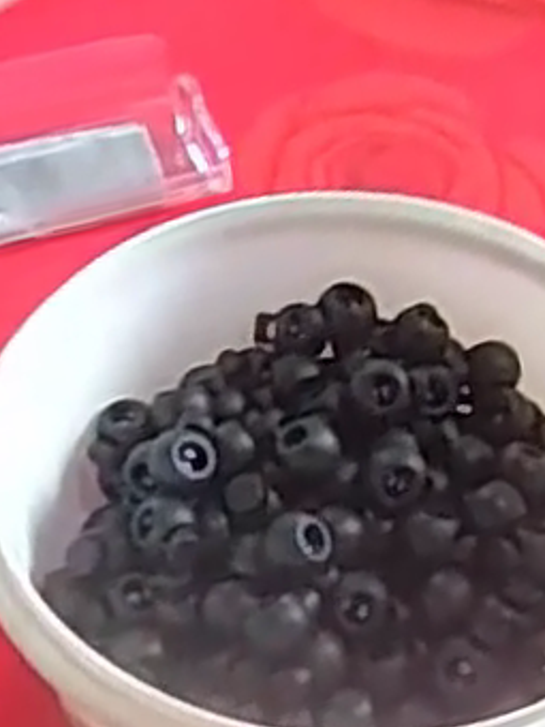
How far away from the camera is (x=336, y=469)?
339 millimetres

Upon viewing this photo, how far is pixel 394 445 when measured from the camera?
1.092 ft

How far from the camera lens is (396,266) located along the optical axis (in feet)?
1.19

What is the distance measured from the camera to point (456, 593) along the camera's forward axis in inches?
12.53

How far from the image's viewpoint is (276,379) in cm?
36.1

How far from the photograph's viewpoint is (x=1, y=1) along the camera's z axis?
53.9 cm

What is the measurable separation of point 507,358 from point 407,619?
0.08 metres

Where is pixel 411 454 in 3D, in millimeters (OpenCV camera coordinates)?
(33, 22, 333)

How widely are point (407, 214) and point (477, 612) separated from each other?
10.1 cm

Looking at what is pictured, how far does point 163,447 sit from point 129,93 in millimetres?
187

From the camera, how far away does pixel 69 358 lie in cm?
34.4

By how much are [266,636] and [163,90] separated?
0.777ft

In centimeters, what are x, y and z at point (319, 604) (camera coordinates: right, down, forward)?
(1.1, 5.5, 31.8)

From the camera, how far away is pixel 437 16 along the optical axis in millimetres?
549

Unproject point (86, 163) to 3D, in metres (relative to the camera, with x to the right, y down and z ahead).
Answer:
(-0.059, -0.063, 0.461)

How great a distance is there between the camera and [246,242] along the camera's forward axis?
35.9 centimetres
